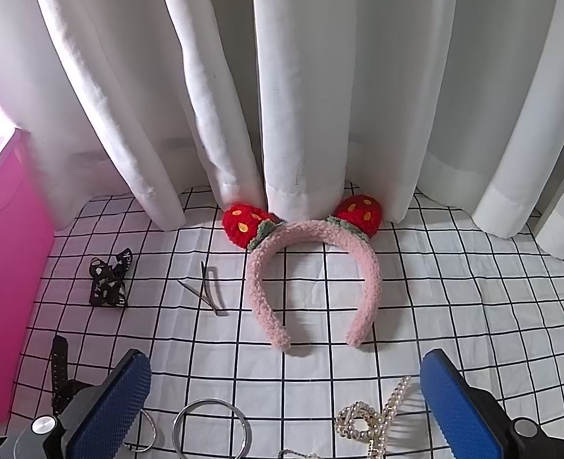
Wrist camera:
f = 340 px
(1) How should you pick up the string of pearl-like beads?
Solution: Grip it gently and lift it slowly so the strand doesn't snag or break.
(2) distance from camera to the black bow located at [111, 283]? Use a full sentence.
Solution: The camera is separated from the black bow located at [111, 283] by 0.357 meters.
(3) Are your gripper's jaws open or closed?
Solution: They are open, with a wide gap between them.
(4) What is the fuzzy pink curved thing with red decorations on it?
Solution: A strawberry headband
(5) Which object, the pink strawberry headband located at [312, 277] or the point at [147, 422], has more distance to the camera? Use a full sentence.
Solution: Of the pink strawberry headband located at [312, 277] and the point at [147, 422], the one sitting further away is the pink strawberry headband located at [312, 277].
(6) Depth check: is the point at [226, 192] in front of the point at [338, 336] from the camera's point of view? (yes/no)
Solution: no
